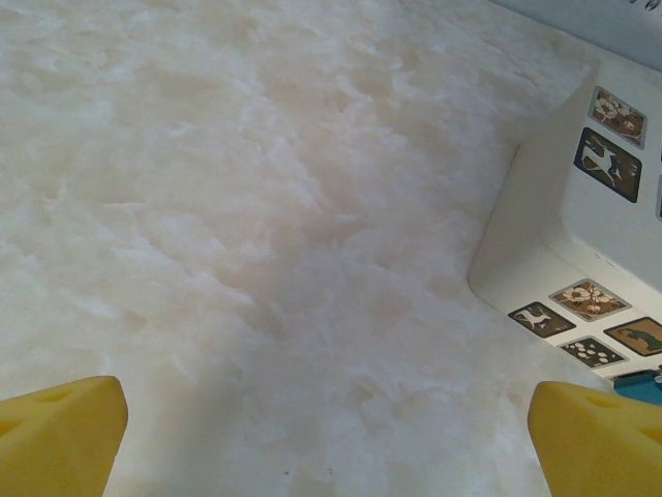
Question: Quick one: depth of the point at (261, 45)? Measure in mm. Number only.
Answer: 312

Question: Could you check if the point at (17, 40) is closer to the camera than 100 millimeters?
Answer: Nope.

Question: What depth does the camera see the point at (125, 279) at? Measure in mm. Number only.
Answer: 207

